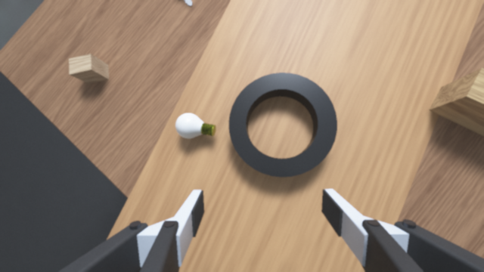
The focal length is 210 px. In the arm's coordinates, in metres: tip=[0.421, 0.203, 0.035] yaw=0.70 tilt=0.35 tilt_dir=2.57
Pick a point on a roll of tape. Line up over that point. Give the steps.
Roll of tape: at (299, 94)
Spot straight below the gripper: (265, 186)
Gap right in the image ≈ 0.040 m
Gap up in the image ≈ 0.100 m
Image right, in the arm's axes = (cos(yaw), sin(yaw)) = (cos(0.70), sin(0.70)) = (0.765, 0.644)
Image up, in the arm's axes = (-sin(yaw), cos(yaw)) = (-0.644, 0.765)
Move = gap right * image right + gap up * image up = 0.040 * (0.765, 0.644) + 0.100 * (-0.644, 0.765) = (-0.034, 0.102) m
New position = tip + move = (0.421, 0.203) + (-0.034, 0.102) = (0.387, 0.305) m
Distance to move = sqrt((-0.034)^2 + 0.102^2) = 0.108 m
Lined up before moving (within 0.02 m)? 0.108 >= 0.02, so no
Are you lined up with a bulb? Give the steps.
Bulb: at (193, 126)
Spot straight below the gripper: (265, 186)
Gap right in the image ≈ -0.078 m
Gap up in the image ≈ 0.067 m
Image right, in the arm's axes = (cos(yaw), sin(yaw)) = (cos(0.70), sin(0.70)) = (0.765, 0.644)
Image up, in the arm's axes = (-sin(yaw), cos(yaw)) = (-0.644, 0.765)
Move = gap right * image right + gap up * image up = -0.078 * (0.765, 0.644) + 0.067 * (-0.644, 0.765) = (-0.103, 0.001) m
New position = tip + move = (0.421, 0.203) + (-0.103, 0.001) = (0.318, 0.204) m
Distance to move = sqrt((-0.103)^2 + 0.001^2) = 0.103 m
Lined up (within 0.02 m)? 0.103 >= 0.02, so no
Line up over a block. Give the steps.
Block: at (88, 69)
Spot straight below the gripper: (265, 186)
Gap right in the image ≈ -0.215 m
Gap up in the image ≈ 0.144 m
Image right, in the arm's axes = (cos(yaw), sin(yaw)) = (cos(0.70), sin(0.70)) = (0.765, 0.644)
Image up, in the arm's axes = (-sin(yaw), cos(yaw)) = (-0.644, 0.765)
Move = gap right * image right + gap up * image up = -0.215 * (0.765, 0.644) + 0.144 * (-0.644, 0.765) = (-0.257, -0.028) m
New position = tip + move = (0.421, 0.203) + (-0.257, -0.028) = (0.164, 0.175) m
Distance to move = sqrt((-0.257)^2 + (-0.028)^2) = 0.259 m
Lined up before moving (within 0.02 m)? 0.259 >= 0.02, so no
